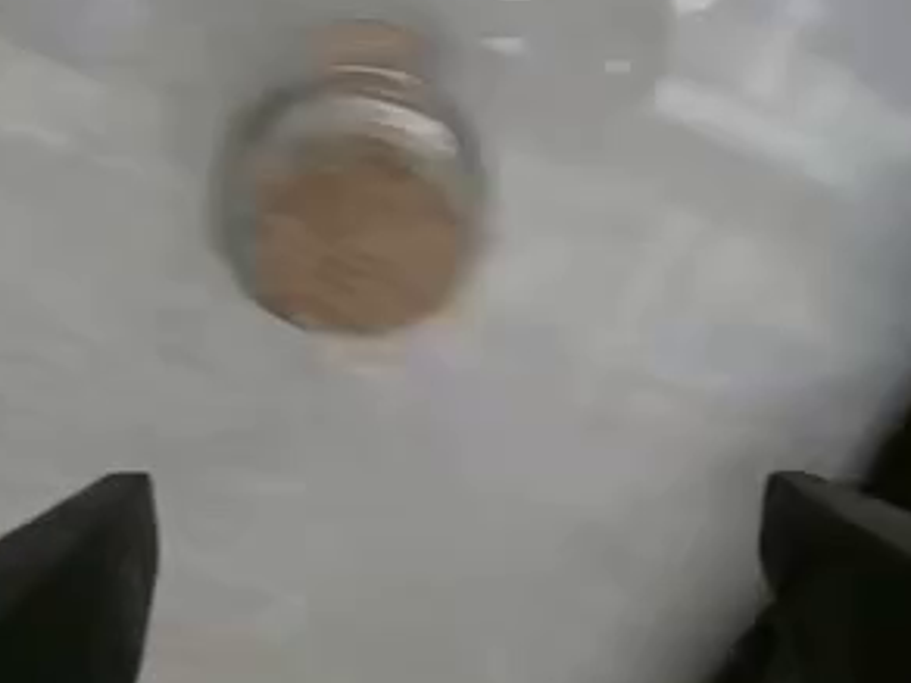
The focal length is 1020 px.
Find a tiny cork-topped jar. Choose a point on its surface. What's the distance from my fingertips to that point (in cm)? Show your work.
Where the fingertips would meet: pixel (473, 512), depth ≈ 10.9 cm
Tiny cork-topped jar: pixel (350, 185), depth ≈ 17.2 cm
Forward = object depth - fingertip depth = 17.2 - 10.9 = 6.3 cm
Right of the fingertips ≈ -1.5 cm
Down from the fingertips ≈ -4.5 cm
Straight-line distance = sqrt(forward^2 + right^2 + down^2) = sqrt(6.3^2 + (-1.5)^2 + (-4.5)^2) = 7.9 cm
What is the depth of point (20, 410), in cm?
22.6
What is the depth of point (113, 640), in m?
0.09
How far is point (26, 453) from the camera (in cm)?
23.2
